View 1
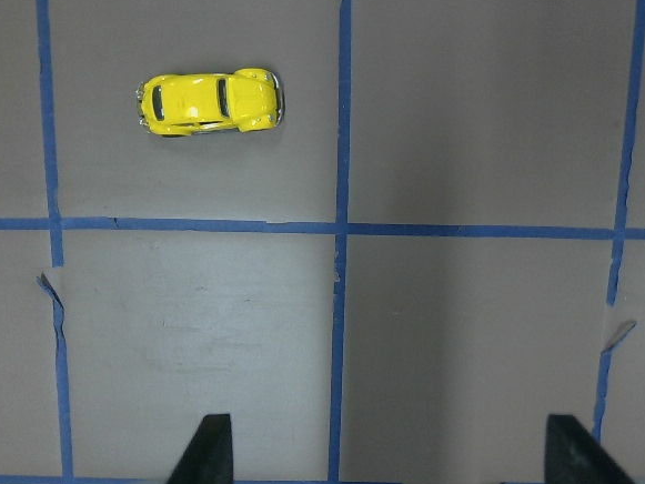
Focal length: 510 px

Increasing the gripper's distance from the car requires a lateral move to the right.
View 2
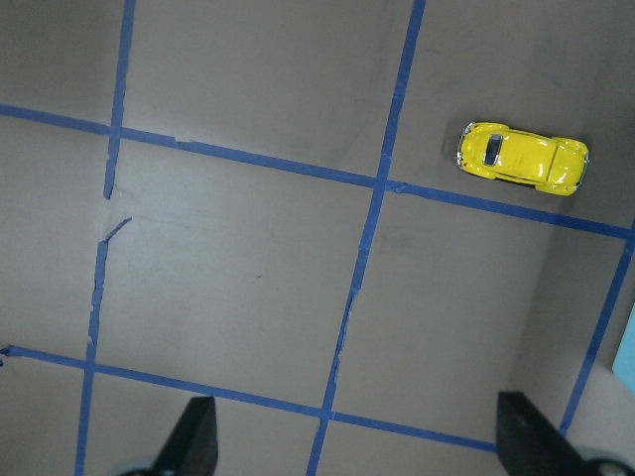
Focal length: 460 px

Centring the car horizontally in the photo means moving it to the left.
